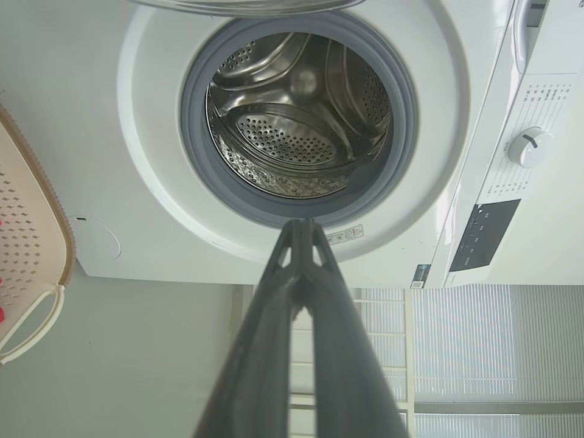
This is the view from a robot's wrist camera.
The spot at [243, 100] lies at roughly 30.9 inches from the camera.
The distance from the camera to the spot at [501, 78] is 13.8 inches.
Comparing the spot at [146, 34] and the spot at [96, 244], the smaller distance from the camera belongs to the spot at [146, 34].
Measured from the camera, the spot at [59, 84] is 16.1 inches away.
